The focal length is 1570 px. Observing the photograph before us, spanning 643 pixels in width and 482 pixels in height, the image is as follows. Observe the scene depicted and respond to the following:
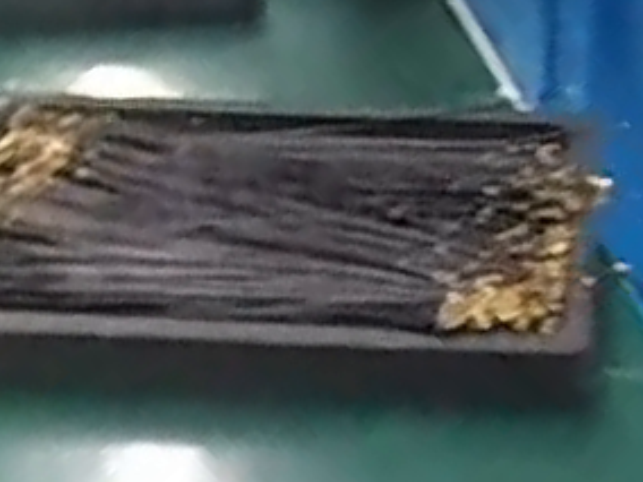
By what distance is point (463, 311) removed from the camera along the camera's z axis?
0.480m

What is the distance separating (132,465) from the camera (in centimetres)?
45.9

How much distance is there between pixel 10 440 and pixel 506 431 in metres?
0.144

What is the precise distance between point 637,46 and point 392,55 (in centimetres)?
11.4

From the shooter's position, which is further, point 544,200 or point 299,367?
point 544,200

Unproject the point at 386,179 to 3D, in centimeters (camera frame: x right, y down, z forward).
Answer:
(2.3, -2.2, 56.2)

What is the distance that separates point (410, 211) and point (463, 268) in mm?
41

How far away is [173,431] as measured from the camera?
1.553 ft

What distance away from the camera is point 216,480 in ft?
1.483

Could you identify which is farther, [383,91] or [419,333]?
[383,91]

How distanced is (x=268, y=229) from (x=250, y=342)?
0.062 metres

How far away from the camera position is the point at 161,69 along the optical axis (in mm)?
708

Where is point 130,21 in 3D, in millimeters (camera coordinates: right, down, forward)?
(-85, -99, 713)

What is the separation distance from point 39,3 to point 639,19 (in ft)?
0.882

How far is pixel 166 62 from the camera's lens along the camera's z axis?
2.336 feet

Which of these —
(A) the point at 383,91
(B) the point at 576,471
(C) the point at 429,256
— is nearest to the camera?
(B) the point at 576,471

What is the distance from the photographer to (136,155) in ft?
1.911

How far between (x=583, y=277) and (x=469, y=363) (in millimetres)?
53

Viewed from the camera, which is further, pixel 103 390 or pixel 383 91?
pixel 383 91

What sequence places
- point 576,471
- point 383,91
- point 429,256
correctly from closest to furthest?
1. point 576,471
2. point 429,256
3. point 383,91

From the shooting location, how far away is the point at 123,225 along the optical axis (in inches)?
21.42

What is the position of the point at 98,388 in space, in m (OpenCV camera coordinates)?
(-0.066, 0.044, 0.487)

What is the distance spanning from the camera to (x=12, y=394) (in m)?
0.488
